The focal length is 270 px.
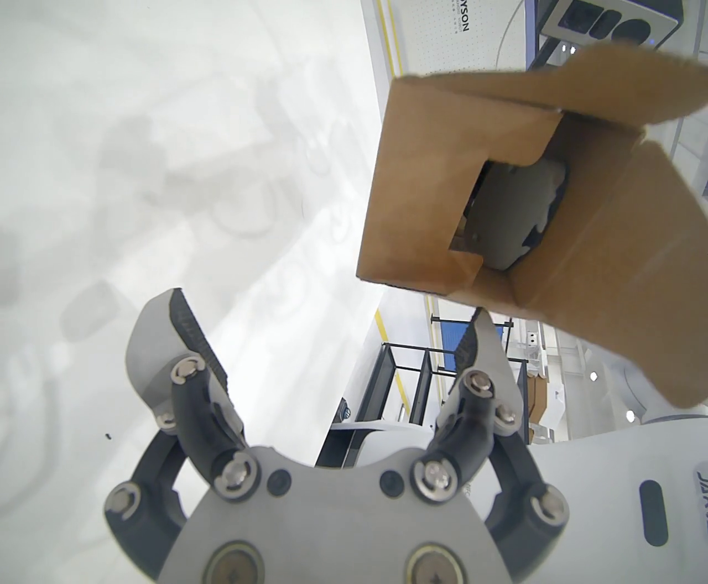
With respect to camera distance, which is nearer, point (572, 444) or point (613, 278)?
point (613, 278)

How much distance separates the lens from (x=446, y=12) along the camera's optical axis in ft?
6.42

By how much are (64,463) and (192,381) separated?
0.446 feet

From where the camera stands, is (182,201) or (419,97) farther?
(182,201)

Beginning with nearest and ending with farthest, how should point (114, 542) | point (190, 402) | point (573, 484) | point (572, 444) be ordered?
point (190, 402) → point (114, 542) → point (573, 484) → point (572, 444)

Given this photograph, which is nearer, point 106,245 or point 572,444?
point 106,245

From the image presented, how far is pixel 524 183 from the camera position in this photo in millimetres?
113

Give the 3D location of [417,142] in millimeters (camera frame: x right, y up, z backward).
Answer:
(26, 51, -86)

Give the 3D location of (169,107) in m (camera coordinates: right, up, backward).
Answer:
(-0.112, 0.126, -0.167)

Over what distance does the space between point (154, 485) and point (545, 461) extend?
19.86 inches

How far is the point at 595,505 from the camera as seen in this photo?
11.25 inches

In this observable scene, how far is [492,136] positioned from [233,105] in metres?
0.22

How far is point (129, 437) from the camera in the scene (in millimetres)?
157

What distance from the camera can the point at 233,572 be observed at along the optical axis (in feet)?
0.15

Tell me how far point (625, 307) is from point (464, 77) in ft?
0.27

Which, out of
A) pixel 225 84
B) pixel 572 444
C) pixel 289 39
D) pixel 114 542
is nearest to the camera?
pixel 114 542

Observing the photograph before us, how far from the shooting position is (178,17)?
0.16m

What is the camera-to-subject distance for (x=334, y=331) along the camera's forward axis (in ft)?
1.33

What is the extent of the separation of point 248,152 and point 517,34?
9.763ft

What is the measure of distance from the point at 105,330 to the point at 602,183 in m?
0.23

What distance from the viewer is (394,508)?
52 mm

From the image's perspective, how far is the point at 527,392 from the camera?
1.70 m

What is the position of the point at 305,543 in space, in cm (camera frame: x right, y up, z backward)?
(-0.6, -4.7, -4.8)
